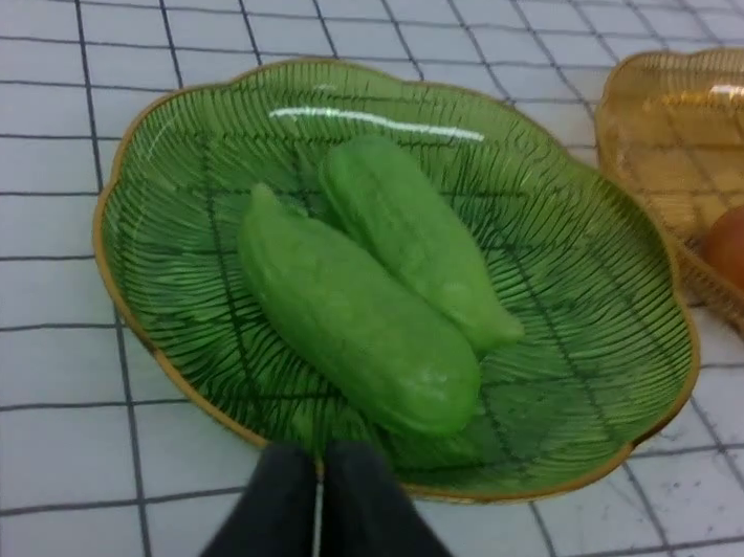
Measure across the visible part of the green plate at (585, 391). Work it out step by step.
Actual size: about 24.2 cm
Edges: (107, 186), (697, 372)
Size in the image = sqrt((697 - 107)^2 + (372 - 186)^2) = 619 px
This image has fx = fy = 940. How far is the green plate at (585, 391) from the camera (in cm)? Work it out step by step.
Depth = focal length * actual size / size in the image = 940 * 24.2 / 619 = 36.7 cm
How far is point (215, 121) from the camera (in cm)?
44.0
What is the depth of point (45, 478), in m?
0.325
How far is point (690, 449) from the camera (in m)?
0.392
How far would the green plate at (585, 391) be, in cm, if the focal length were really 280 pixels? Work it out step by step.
Depth = focal length * actual size / size in the image = 280 * 24.2 / 619 = 10.9 cm
